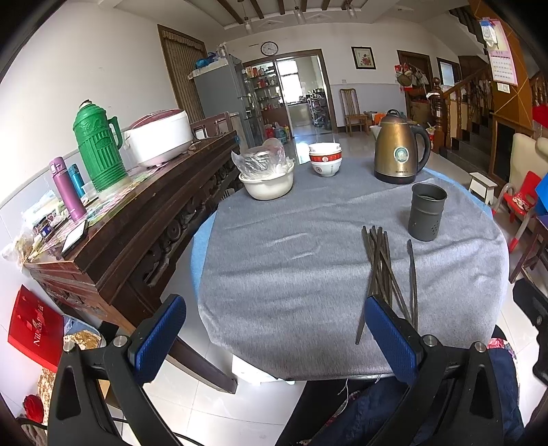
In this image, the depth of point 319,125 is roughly 4284 millimetres.
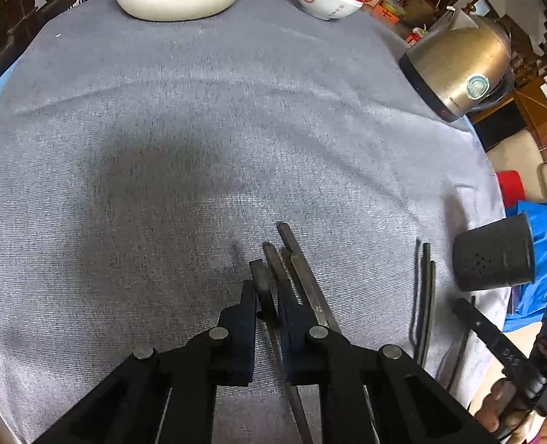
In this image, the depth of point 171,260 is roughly 123 millimetres.
